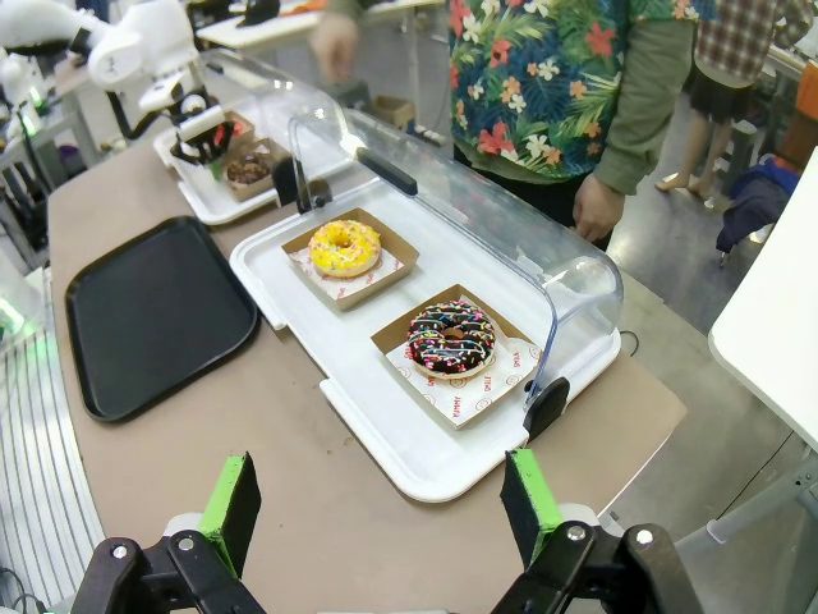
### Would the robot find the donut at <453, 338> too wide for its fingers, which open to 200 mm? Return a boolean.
False

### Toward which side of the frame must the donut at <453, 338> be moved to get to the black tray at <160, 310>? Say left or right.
Left.

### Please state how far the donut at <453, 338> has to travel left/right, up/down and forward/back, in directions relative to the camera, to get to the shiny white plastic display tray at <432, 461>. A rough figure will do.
23 mm to the left, 114 mm down, 55 mm back.

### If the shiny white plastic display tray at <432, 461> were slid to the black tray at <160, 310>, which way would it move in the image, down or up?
Up.

